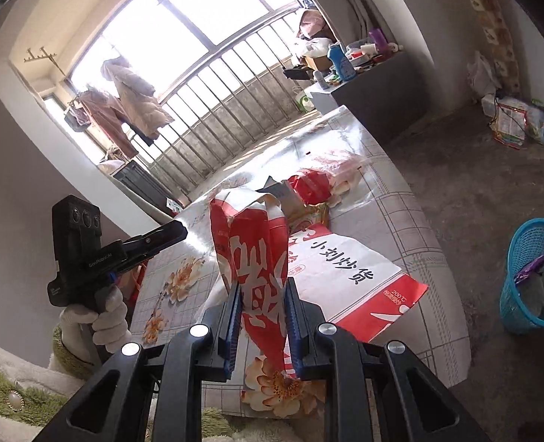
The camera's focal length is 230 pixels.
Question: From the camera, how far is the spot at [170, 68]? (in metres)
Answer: 1.93 m

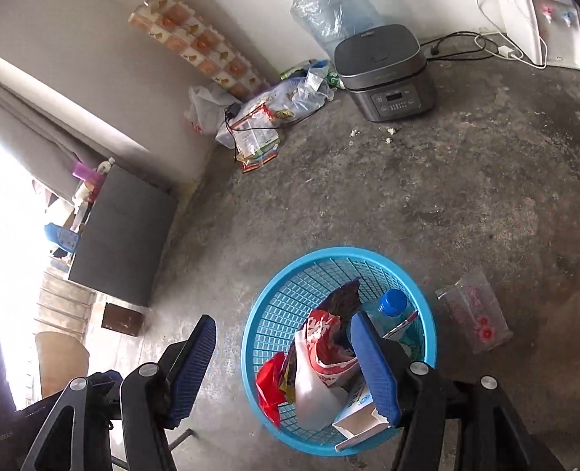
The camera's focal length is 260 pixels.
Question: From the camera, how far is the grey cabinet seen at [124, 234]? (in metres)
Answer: 0.98 m

